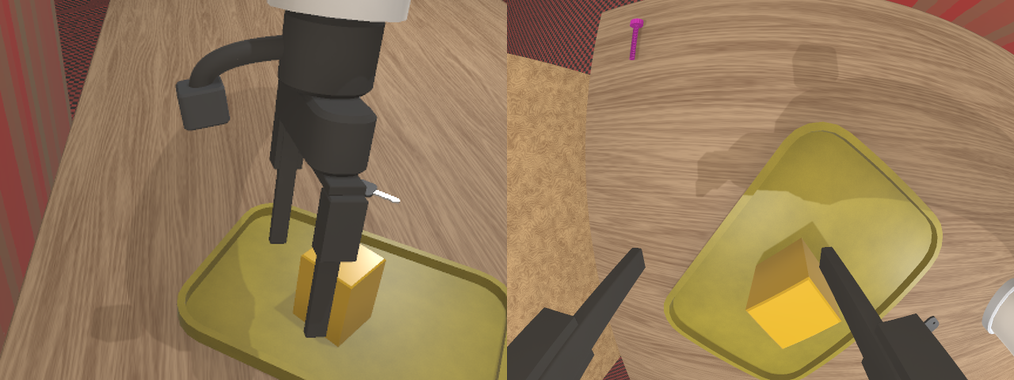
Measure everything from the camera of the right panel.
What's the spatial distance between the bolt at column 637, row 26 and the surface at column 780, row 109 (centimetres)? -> 17.2 cm
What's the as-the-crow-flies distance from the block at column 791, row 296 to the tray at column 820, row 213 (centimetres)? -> 8.5 cm
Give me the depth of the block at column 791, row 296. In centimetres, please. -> 14.9 cm
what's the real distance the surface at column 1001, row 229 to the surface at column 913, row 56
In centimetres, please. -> 23.5 cm
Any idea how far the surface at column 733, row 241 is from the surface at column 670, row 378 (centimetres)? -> 27.5 cm
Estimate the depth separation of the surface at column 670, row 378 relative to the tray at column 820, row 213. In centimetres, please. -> 6.8 cm
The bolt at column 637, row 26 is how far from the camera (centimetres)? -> 18.7 cm
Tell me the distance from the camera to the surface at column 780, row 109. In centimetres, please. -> 20.1 cm
